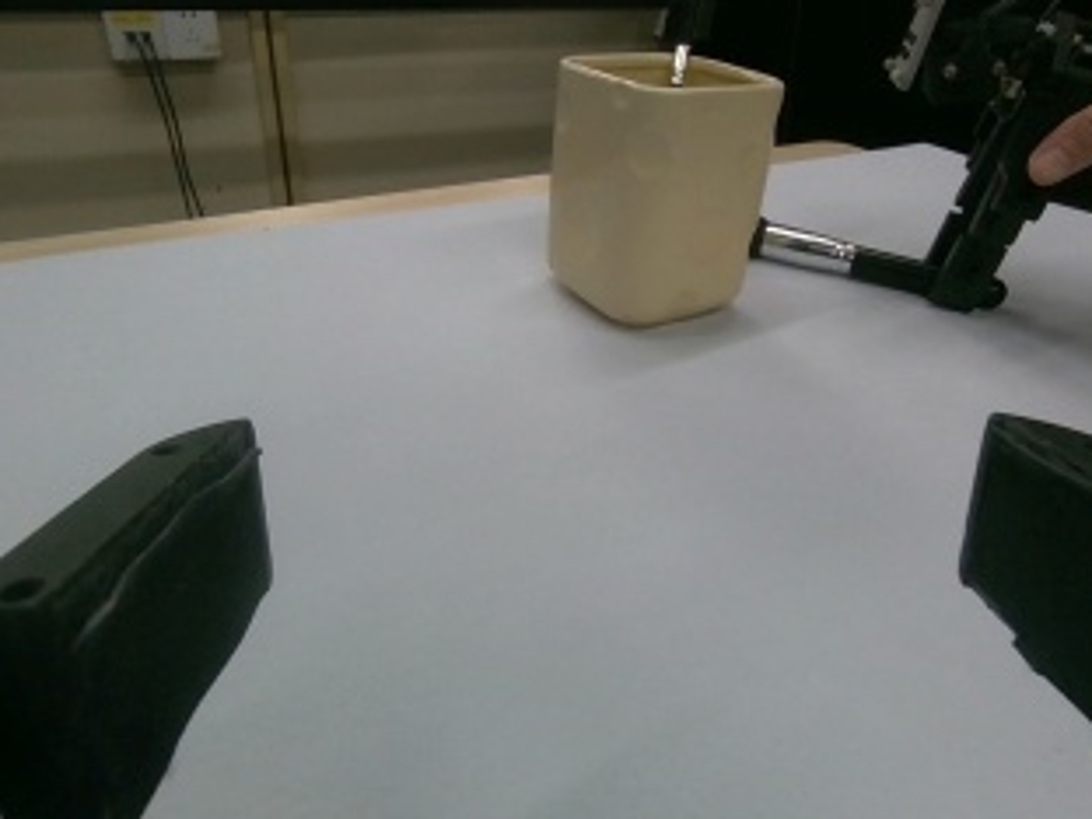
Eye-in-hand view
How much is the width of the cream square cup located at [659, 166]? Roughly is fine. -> About 4in.
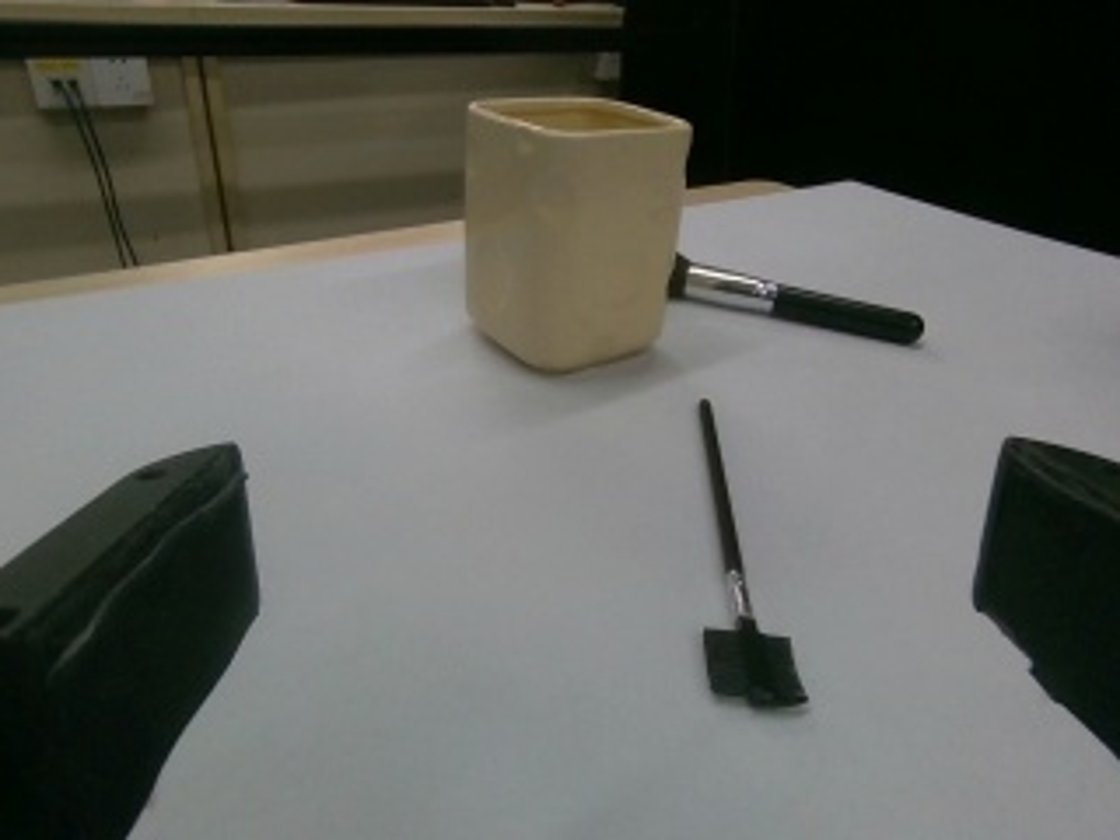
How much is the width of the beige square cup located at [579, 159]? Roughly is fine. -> About 4in.
